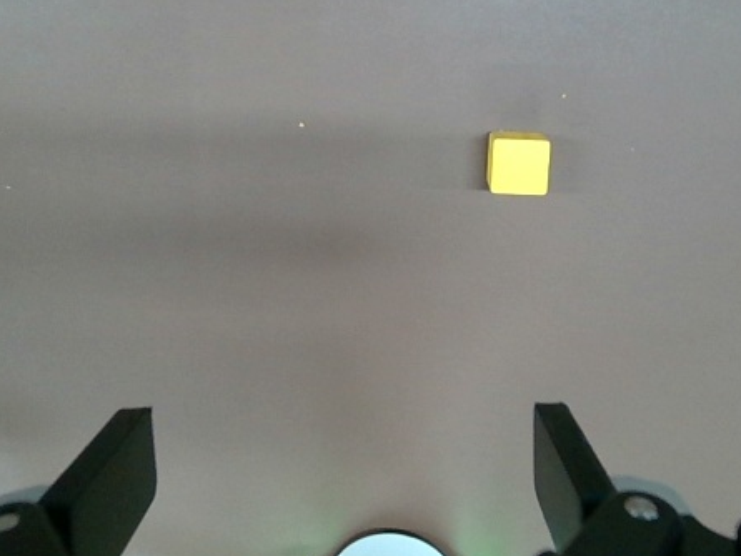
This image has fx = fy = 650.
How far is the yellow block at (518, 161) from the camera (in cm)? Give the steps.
Real size ~ 5.5 cm
Opposite edges: (518, 132), (518, 193)
Size in pixels = 193 - 132 = 61 px
Distance from the camera = focal length * real size / size in pixels = 650 * 5.5 / 61 = 58.6 cm
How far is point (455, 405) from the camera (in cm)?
67.4
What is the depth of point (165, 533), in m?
0.744
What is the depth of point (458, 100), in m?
0.603
